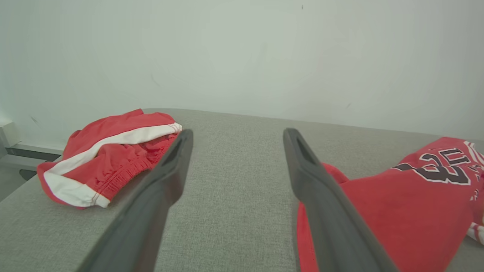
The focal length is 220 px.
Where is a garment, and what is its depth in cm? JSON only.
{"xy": [116, 148], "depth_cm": 28.1}
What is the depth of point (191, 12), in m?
0.58
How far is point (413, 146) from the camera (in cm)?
41.3
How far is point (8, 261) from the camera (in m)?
0.20
